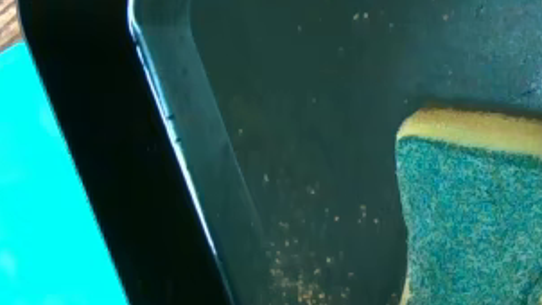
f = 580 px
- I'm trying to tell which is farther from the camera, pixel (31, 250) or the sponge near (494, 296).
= pixel (31, 250)
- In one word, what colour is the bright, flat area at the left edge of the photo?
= Turquoise
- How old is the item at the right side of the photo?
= The age of that item cannot be determined from the photo.
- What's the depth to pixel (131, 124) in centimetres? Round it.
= 21
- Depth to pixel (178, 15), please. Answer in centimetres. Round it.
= 21
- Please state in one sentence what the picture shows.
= The picture shows a sponge with a green scouring side resting in a dark tray scattered with small crumbs, with a bright turquoise area at the left edge.
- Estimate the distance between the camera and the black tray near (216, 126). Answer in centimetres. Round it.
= 21
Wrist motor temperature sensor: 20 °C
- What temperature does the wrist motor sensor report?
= The wrist motor sensor reports 20 °C.
